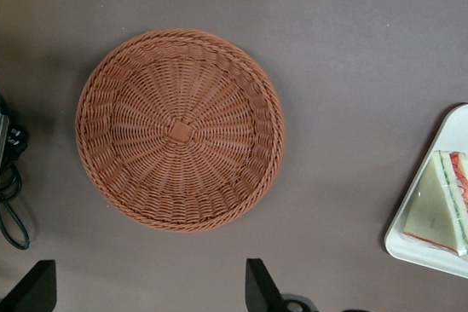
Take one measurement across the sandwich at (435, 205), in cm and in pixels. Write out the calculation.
True span ≈ 13.5 cm
Opposite edges: (435, 152), (435, 245)
Span in the image = 245 − 152 = 93 px
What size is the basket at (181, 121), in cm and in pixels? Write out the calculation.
True span ≈ 29.0 cm
Opposite edges: (77, 130), (284, 130)
Span in the image = 284 − 77 = 207 px
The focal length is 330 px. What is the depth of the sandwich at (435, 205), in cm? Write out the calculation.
Distance from the camera = focal length × true span ÷ span in the image = 330 × 13.5 ÷ 93 = 47.9 cm
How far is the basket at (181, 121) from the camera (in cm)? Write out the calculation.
Distance from the camera = focal length × true span ÷ span in the image = 330 × 29.0 ÷ 207 = 46.2 cm
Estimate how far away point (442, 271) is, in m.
0.54
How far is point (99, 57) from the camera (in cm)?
49.5
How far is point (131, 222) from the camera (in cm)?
56.4
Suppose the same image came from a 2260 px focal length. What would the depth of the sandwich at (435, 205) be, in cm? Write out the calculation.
Distance from the camera = focal length × true span ÷ span in the image = 2260 × 13.5 ÷ 93 = 328.1 cm
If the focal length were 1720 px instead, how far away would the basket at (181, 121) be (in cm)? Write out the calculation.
Distance from the camera = focal length × true span ÷ span in the image = 1720 × 29.0 ÷ 207 = 241.0 cm
